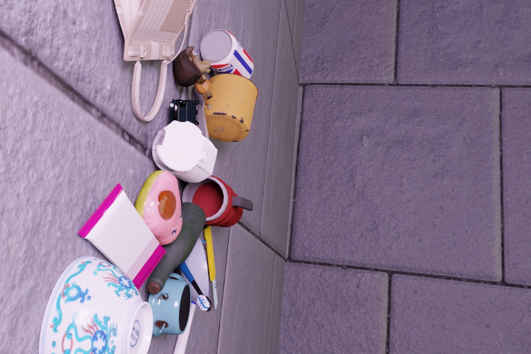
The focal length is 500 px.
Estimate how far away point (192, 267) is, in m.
0.81
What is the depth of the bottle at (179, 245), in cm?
75.1
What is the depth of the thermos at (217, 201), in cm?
92.4
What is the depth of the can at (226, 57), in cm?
96.3
